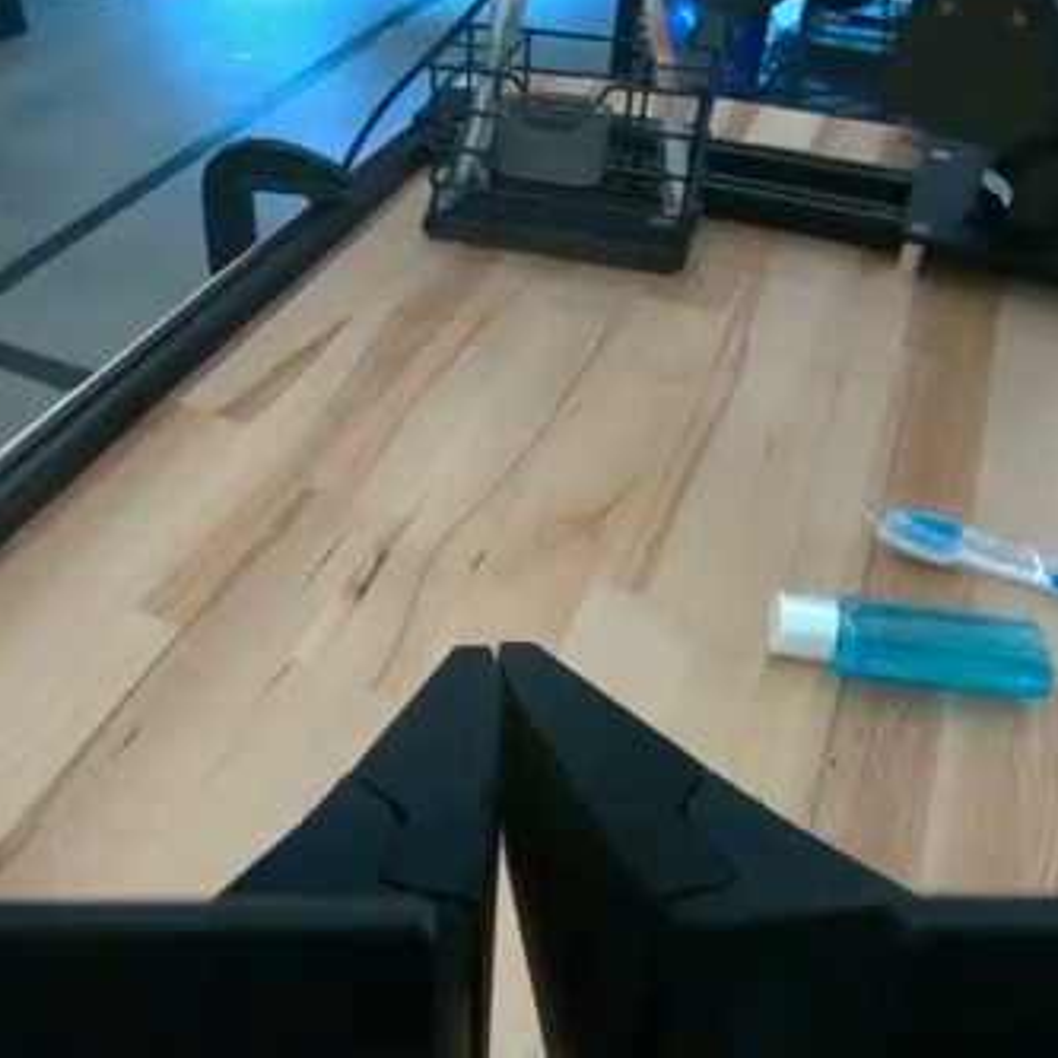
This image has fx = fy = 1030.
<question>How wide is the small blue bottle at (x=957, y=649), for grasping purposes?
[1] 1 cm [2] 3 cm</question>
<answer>2</answer>
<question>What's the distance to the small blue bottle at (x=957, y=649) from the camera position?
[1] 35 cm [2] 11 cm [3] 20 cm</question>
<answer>1</answer>
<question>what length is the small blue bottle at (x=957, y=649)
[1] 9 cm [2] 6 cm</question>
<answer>1</answer>
